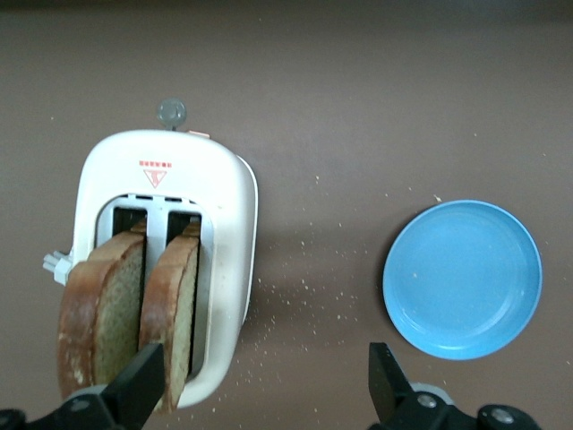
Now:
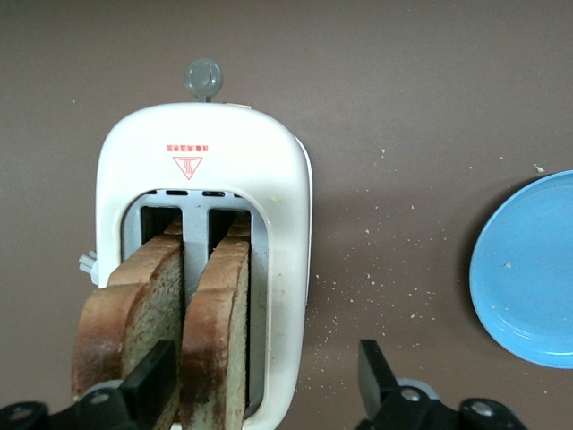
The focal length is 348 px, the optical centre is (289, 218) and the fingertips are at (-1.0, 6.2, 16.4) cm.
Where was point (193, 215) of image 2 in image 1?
[156, 216]
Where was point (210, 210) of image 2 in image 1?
[170, 213]
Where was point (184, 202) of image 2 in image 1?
[150, 205]
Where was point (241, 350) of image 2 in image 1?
[188, 321]
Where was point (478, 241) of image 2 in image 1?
[389, 254]
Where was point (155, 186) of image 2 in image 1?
[127, 191]
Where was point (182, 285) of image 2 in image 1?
[142, 271]
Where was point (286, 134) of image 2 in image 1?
[232, 159]
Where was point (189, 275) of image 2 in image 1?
[149, 263]
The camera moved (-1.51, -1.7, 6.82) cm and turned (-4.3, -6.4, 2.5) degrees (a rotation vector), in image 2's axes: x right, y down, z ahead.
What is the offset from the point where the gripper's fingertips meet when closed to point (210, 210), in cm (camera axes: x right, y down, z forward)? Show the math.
Match in image 1: (170, 213)
Lens distortion: small, but there's too little parallax to triangulate reliably
Estimated depth ≈ 20.7 cm
Right of the camera = (x - centre x) · depth / focal length = (210 - 289) · 20.7 / 348 = -4.7 cm
Down from the camera = (y - centre y) · depth / focal length = (210 - 218) · 20.7 / 348 = -0.5 cm
From the fingertips = (right, down, depth) - fingertips = (-4.7, -0.5, 20.7) - (-1.0, 6.2, 16.4) = (-3.7, -6.7, 4.3) cm
Between the fingers? no
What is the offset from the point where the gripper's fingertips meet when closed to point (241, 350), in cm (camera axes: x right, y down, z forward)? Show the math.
Match in image 1: (188, 321)
Lens distortion: small
Corrected for the turn = (188, 321) rotated by (4.3, 6.4, -2.5) degrees = (234, 294)
Disparity in y = 294 - 350 = -56 px
Pixels from centre = 294 - 218 = 76 px
Depth = (focal length · move down - pixels from centre · move ahead) / disparity = (348 · (-1.7) - 76 · 6.82) / (-56) = (-591.6 - 518.32) / (-56) = -1109.92 / (-56) = 19.8 cm
Right of the camera = (x - centre x) · depth / focal length = (241 - 289) · 19.8 / 348 = -2.7 cm
Down from the camera = (y - centre y) · depth / focal length = (350 - 218) · 19.8 / 348 = 7.5 cm
From the fingertips = (right, down, depth) - fingertips = (-2.7, 7.5, 19.8) - (-1.0, 6.2, 16.4) = (-1.7, 1.3, 3.4) cm
Between the fingers? no
